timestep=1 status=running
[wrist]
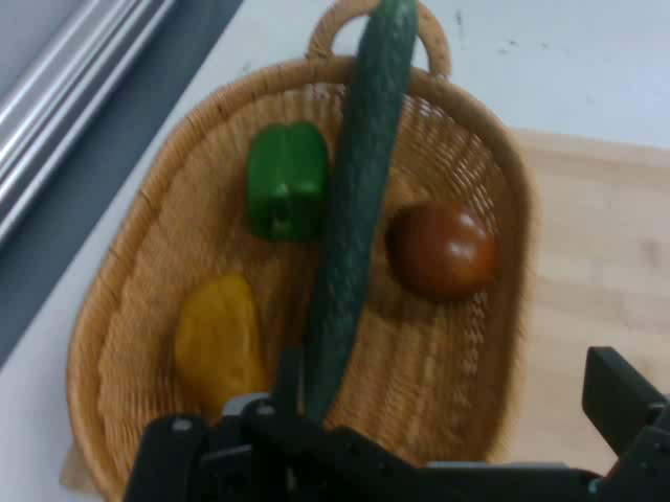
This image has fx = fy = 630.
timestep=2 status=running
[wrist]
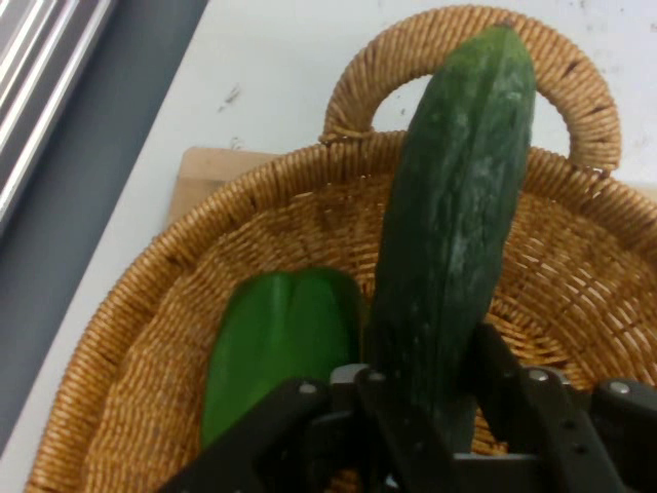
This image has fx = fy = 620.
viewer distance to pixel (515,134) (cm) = 15.3
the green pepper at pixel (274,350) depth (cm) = 23.1
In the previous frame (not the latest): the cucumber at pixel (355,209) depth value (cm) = 40.8
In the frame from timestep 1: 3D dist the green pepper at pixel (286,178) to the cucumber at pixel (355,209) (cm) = 5.8
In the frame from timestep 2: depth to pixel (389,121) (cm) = 34.8
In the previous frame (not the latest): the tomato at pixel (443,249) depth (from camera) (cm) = 40.8
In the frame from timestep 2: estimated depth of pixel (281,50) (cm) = 37.1
